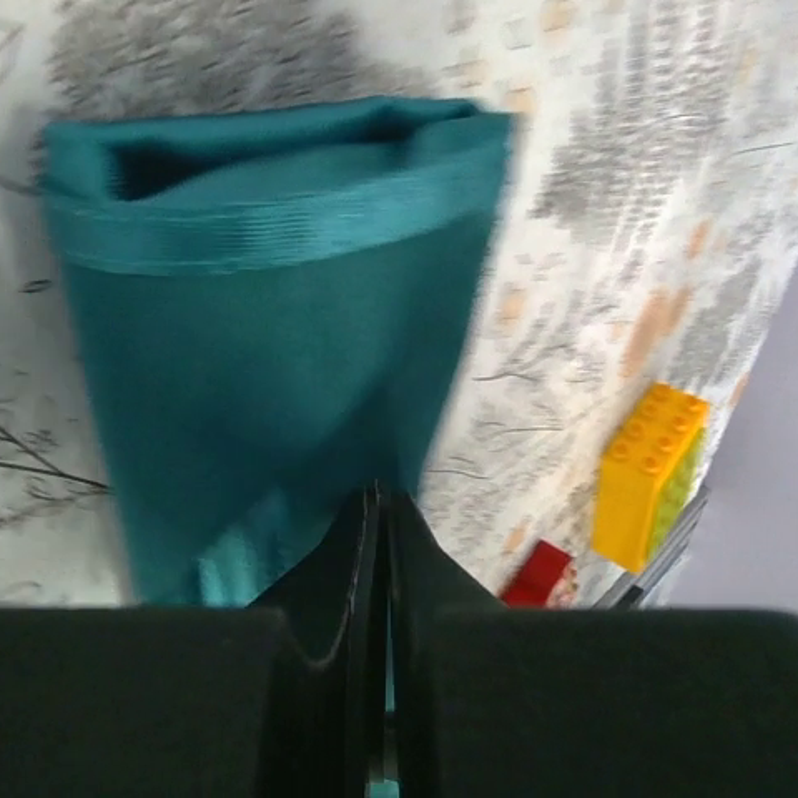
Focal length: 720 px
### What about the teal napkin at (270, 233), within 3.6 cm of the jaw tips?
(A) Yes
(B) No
(B) No

